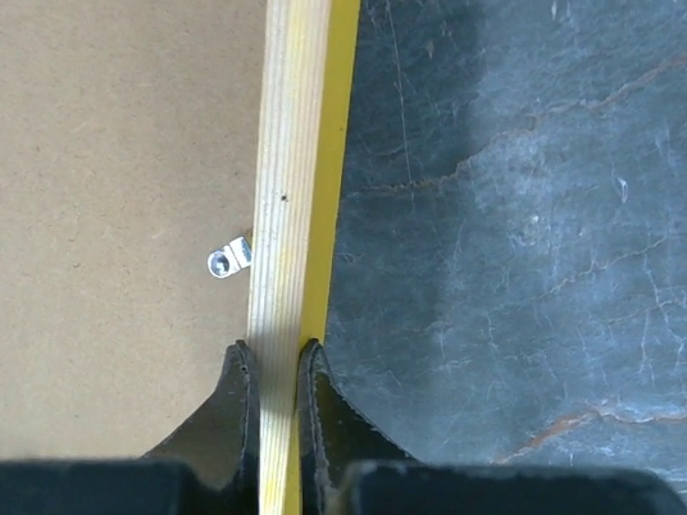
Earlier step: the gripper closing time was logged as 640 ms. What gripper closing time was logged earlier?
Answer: 640 ms
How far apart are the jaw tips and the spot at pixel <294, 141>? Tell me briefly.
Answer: About 5.7 cm.
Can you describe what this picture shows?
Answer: A dark gripper holds a long wooden strip with a yellow side, with a tan board and a small metal piece on the left and a cracked, dark blue-grey surface on the right.
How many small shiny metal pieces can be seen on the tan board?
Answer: There is one small shiny metal piece.
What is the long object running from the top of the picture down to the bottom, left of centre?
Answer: A strip of wood with a yellow side
